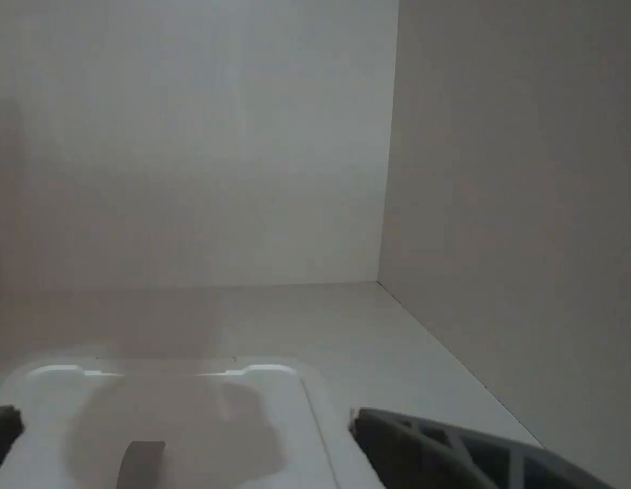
Measure the spot at pixel (x=464, y=186) to the spot at pixel (x=372, y=237), straight line. Use inches. Answer in JSON.
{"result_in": 8.7}
So how far is the spot at pixel (x=240, y=150) from the spot at pixel (x=545, y=22) in inches? Answer in JSON.
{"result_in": 15.0}
hey which is further back, the spot at pixel (x=545, y=22) or the spot at pixel (x=346, y=128)
Answer in JSON.
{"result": "spot at pixel (x=346, y=128)"}
distance from the spot at pixel (x=101, y=44) to the spot at pixel (x=160, y=183) in inches? Answer in JSON.
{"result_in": 7.3}
Tell me how far into the scene the spot at pixel (x=240, y=150) sits, measured from the camera. Use inches. Answer in JSON.
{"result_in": 26.8}
